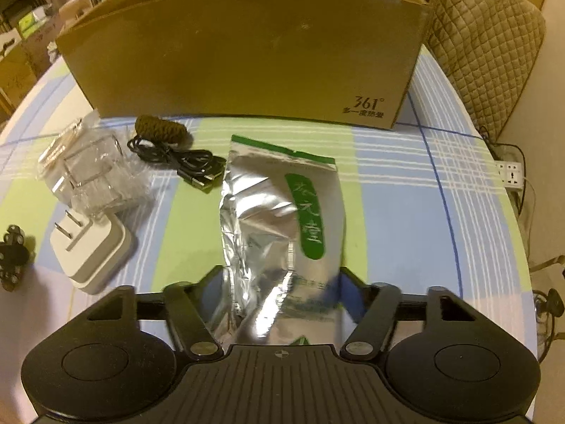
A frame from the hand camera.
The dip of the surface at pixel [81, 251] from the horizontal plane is 3°.
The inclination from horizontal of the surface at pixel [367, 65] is 88°.
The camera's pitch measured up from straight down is 28°.
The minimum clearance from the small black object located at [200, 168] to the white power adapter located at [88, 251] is 58 millimetres.
